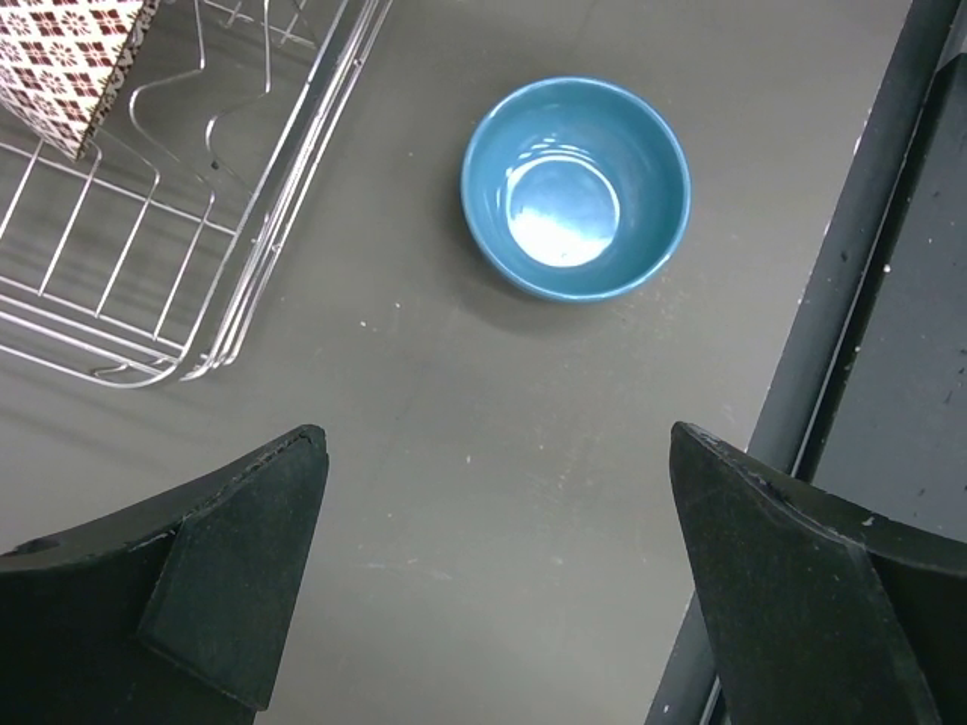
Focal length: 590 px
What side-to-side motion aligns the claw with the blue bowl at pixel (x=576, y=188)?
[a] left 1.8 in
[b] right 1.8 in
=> b
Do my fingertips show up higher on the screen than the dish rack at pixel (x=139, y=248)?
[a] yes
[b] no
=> b
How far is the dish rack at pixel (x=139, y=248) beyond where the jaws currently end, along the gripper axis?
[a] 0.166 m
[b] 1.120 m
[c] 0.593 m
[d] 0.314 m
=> a
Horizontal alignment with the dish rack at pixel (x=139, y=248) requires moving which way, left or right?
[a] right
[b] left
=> b
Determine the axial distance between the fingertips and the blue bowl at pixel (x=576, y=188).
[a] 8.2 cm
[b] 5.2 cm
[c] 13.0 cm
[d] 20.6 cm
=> d
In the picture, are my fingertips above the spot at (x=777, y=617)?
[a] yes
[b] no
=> a
